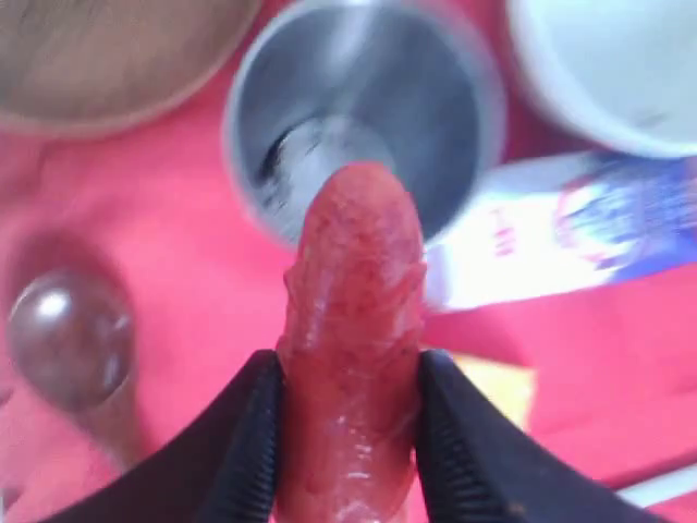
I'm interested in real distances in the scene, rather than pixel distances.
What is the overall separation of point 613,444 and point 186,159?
222 mm

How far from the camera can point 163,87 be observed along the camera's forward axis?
0.213 meters

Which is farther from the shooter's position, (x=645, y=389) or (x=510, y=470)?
(x=645, y=389)

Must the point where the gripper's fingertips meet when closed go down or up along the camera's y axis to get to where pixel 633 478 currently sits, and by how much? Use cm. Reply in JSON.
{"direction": "down", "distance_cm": 7.2}

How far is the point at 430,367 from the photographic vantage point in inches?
3.88

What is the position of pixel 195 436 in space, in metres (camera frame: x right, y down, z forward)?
(-0.021, 0.027, 0.075)

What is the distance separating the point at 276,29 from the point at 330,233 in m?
0.084

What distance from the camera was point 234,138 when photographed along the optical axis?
14.6cm

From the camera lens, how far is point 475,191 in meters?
0.156

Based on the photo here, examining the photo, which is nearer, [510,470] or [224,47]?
[510,470]

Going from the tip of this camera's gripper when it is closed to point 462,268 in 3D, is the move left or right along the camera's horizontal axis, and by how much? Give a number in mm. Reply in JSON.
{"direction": "right", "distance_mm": 40}

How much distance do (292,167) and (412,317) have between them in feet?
0.436

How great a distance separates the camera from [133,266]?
0.214 meters

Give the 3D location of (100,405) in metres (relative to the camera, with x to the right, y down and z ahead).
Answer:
(-0.092, 0.062, 0.204)

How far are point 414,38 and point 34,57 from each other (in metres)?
0.149

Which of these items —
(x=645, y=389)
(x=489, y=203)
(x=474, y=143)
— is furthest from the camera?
(x=645, y=389)

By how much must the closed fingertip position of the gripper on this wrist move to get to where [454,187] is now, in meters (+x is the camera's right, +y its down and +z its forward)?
(0.032, -0.050, 0.044)

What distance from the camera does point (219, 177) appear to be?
0.221 metres

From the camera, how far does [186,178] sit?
21.9cm

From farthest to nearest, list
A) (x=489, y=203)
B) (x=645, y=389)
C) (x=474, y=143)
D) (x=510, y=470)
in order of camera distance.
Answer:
(x=645, y=389), (x=489, y=203), (x=474, y=143), (x=510, y=470)

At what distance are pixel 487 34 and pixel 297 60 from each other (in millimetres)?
108

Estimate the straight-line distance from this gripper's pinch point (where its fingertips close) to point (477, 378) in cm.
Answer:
12.2

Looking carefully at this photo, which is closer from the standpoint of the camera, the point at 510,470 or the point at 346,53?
the point at 510,470

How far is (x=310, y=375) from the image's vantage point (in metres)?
0.094

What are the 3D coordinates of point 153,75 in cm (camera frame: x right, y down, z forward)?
(-7.6, -6.5, 21.3)

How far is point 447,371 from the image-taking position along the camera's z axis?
0.321 feet

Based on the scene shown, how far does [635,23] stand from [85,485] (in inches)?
11.96
